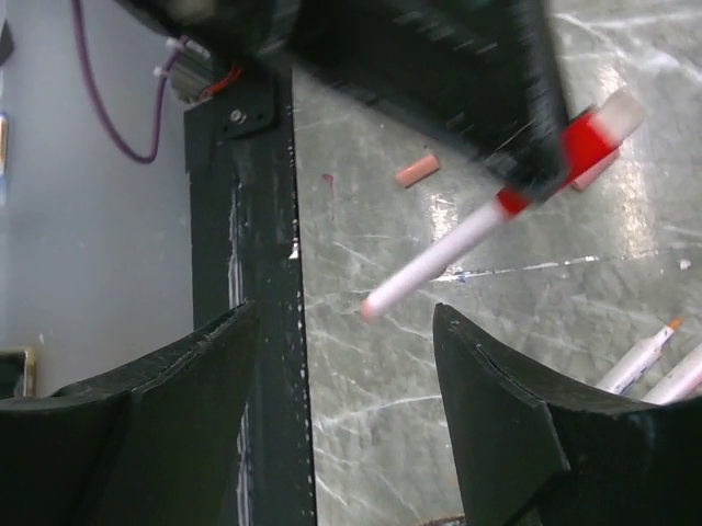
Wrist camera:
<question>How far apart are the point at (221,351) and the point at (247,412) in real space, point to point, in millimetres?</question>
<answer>277</answer>
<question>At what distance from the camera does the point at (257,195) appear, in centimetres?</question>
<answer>38.1</answer>
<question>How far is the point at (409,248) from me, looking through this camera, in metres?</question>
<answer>0.314</answer>
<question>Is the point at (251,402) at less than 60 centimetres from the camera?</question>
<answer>Yes</answer>
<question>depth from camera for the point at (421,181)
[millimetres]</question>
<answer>315</answer>
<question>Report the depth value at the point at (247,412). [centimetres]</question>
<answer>36.2</answer>
